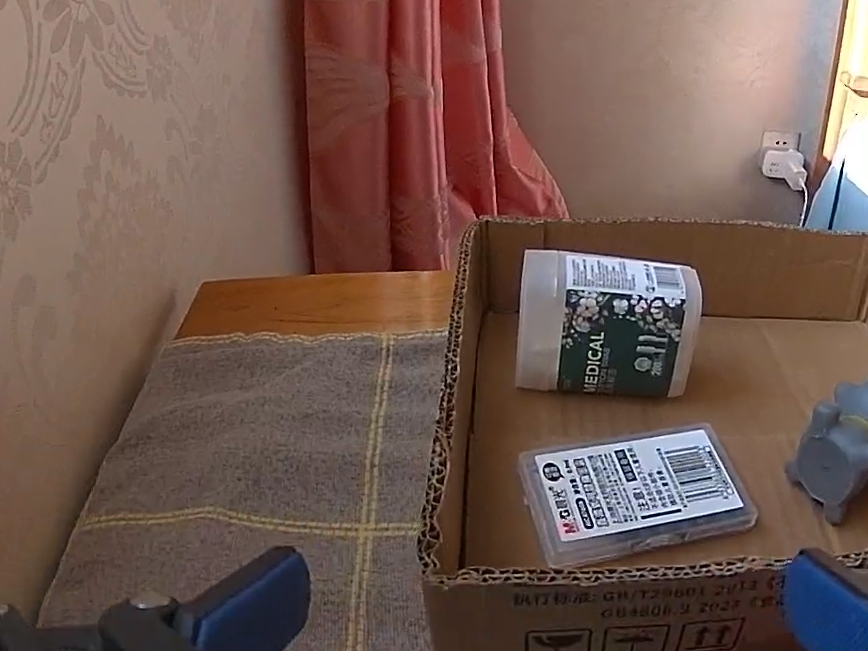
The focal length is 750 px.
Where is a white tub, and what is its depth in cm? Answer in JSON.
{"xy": [606, 338], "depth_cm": 34.0}
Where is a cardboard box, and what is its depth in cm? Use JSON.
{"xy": [656, 608], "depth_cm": 20.9}
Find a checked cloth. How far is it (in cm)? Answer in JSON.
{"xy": [236, 428], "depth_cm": 34.4}
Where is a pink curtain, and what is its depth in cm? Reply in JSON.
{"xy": [406, 8], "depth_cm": 75.0}
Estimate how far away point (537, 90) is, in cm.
136.0
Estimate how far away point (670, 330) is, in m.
0.34
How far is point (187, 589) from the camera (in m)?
0.26
